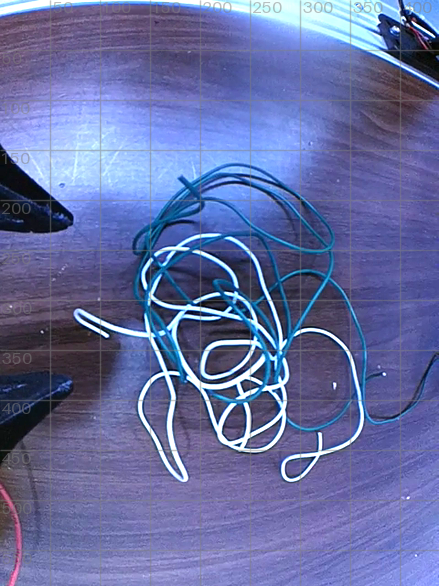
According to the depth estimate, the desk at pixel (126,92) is 155 mm from the camera.
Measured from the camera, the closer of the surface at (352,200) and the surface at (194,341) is the surface at (194,341).
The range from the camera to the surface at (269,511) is 167 mm.
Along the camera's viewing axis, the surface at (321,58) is 192 mm out.
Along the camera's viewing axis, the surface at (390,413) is 191 mm out.
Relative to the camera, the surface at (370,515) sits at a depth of 187 mm.
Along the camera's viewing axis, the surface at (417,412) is 199 mm out.
